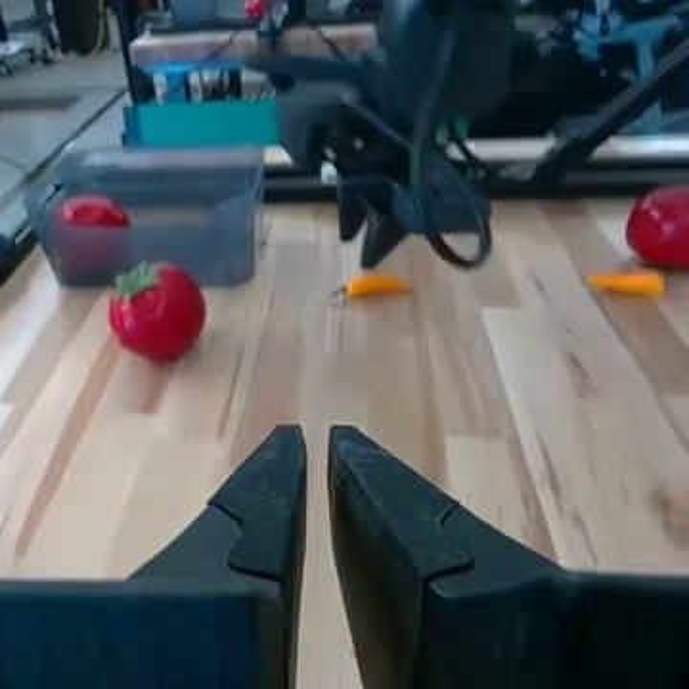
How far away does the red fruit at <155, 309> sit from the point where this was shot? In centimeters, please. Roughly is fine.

41

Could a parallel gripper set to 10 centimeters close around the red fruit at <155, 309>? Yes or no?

yes

